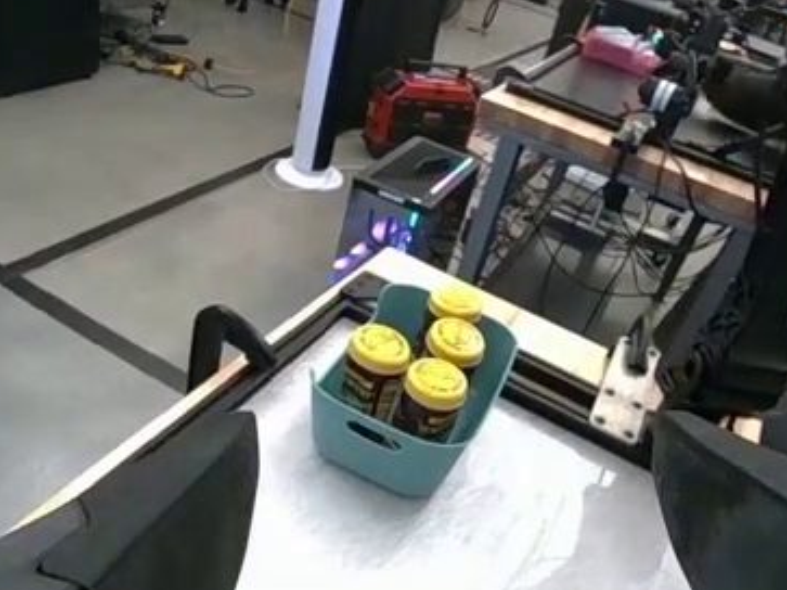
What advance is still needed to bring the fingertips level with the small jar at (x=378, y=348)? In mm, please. Around 422 mm
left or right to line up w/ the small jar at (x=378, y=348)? Left
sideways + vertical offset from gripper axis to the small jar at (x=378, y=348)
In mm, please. 28 mm to the left and 152 mm down
